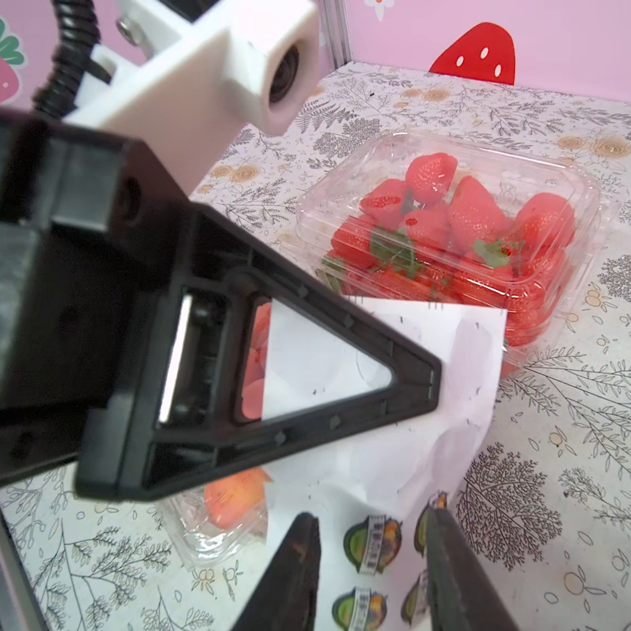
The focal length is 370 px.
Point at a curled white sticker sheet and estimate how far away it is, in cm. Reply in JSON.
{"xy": [367, 483], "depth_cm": 10.4}
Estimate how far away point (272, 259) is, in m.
0.101
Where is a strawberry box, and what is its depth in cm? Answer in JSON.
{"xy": [437, 218], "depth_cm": 28.1}
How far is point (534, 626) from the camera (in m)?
0.182
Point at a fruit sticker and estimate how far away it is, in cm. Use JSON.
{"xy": [374, 538], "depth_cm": 10.2}
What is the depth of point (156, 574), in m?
0.220
